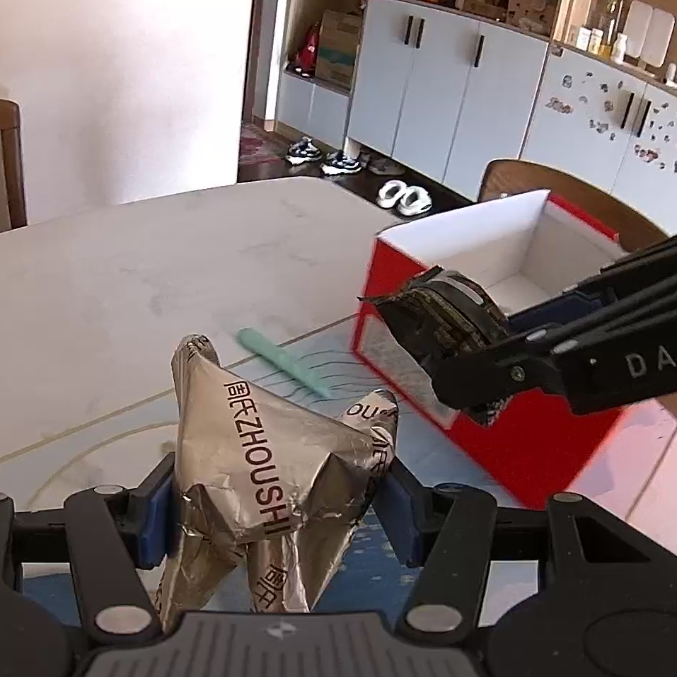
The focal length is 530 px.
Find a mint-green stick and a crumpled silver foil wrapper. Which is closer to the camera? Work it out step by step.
Mint-green stick: pixel (286, 361), depth ≈ 40.1 cm
Crumpled silver foil wrapper: pixel (279, 467), depth ≈ 11.4 cm
Comparison: 11.4 < 40.1
Closer: crumpled silver foil wrapper
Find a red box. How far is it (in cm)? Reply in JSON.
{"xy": [519, 432], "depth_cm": 30.7}
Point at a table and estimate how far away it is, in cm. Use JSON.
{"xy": [116, 262], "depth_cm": 49.3}
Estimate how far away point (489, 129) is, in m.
1.934
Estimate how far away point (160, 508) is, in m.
0.105
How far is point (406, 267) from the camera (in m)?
0.349
